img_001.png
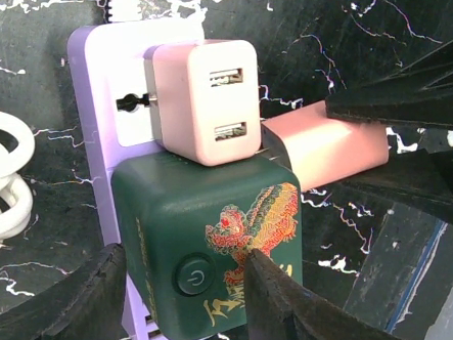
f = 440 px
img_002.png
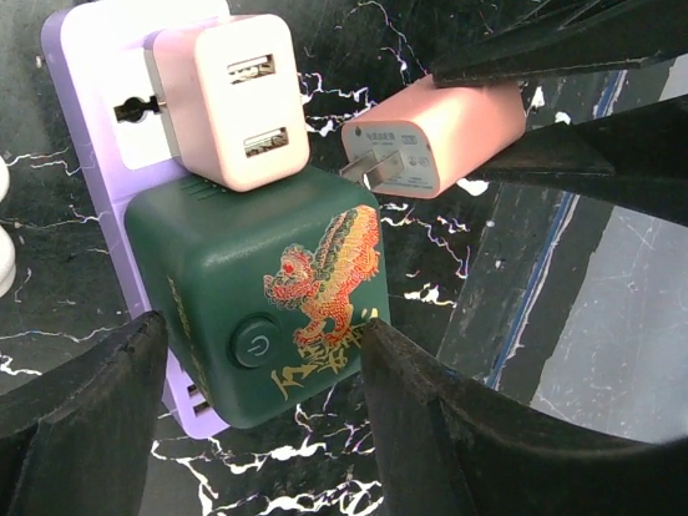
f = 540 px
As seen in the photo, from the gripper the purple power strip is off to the left.
